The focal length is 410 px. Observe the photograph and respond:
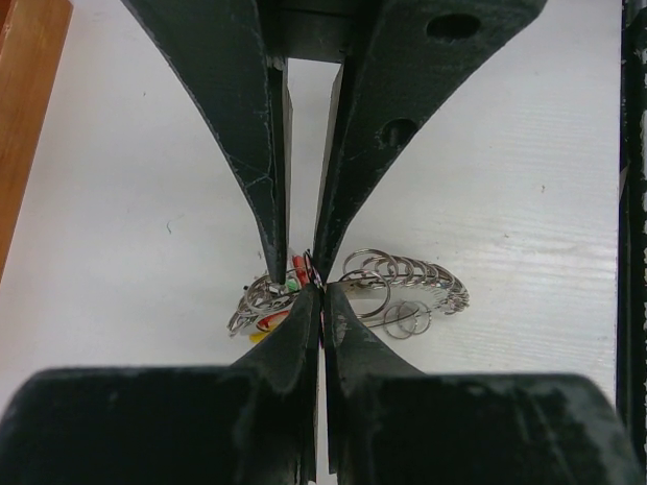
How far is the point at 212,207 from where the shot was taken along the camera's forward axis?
307 millimetres

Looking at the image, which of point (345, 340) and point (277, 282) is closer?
point (345, 340)

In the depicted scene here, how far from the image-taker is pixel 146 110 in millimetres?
341

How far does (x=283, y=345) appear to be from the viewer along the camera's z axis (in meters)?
0.090

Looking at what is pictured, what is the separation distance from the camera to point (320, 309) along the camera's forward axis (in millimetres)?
122

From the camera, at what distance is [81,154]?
34.5 cm

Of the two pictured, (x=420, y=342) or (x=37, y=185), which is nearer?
(x=420, y=342)

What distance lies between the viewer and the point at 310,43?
0.093 m

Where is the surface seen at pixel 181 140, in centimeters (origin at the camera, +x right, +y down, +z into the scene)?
(-11.4, -8.2, 32.6)

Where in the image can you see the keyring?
(310, 269)

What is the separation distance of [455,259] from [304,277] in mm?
137

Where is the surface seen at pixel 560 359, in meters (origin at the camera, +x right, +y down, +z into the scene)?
(0.140, 0.069, 0.237)

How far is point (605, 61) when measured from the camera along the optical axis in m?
0.269

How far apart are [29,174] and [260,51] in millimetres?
374

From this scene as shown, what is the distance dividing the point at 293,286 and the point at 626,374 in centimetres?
20.4

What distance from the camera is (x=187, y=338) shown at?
28.8 centimetres

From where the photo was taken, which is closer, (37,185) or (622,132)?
(622,132)

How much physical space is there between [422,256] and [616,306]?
11.6 cm
